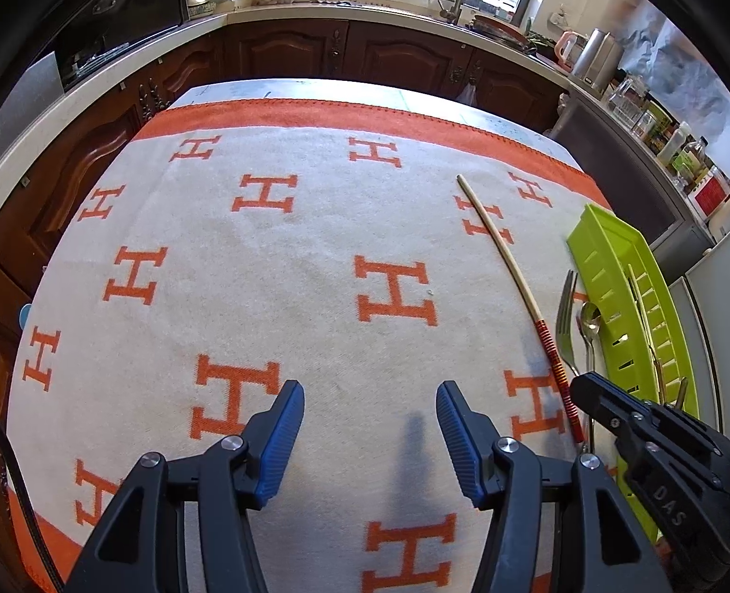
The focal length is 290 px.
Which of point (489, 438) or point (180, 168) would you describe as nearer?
point (489, 438)

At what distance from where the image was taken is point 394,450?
129 millimetres

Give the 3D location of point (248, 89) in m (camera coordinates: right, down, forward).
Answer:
(-0.164, -0.298, 0.315)

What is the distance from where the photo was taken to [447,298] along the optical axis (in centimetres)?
17.8

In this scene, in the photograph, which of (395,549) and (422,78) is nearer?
(395,549)

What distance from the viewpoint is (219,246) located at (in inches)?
6.76

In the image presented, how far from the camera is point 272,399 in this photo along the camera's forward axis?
132 millimetres

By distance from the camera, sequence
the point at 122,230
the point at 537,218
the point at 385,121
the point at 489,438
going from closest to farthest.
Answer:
the point at 489,438, the point at 122,230, the point at 537,218, the point at 385,121

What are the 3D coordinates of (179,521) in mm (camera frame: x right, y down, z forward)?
(-55, 65, 53)

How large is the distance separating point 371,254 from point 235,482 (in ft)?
0.49

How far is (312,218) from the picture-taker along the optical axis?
19.3cm

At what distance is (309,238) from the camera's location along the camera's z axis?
0.18 m

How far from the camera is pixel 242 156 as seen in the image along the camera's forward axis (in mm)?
222

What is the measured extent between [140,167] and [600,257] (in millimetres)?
434

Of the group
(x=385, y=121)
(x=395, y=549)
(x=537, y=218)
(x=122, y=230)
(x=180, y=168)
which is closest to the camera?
(x=395, y=549)

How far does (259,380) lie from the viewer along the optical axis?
5.36 inches

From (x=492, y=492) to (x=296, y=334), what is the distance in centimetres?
12.0

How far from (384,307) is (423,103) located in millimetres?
344

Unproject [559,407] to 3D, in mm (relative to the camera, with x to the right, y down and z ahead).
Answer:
(128, 71, 151)

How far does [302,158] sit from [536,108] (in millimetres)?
981

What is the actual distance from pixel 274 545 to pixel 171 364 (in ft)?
0.35

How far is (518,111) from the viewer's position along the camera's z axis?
758mm

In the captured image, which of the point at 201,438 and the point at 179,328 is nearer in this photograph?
the point at 201,438
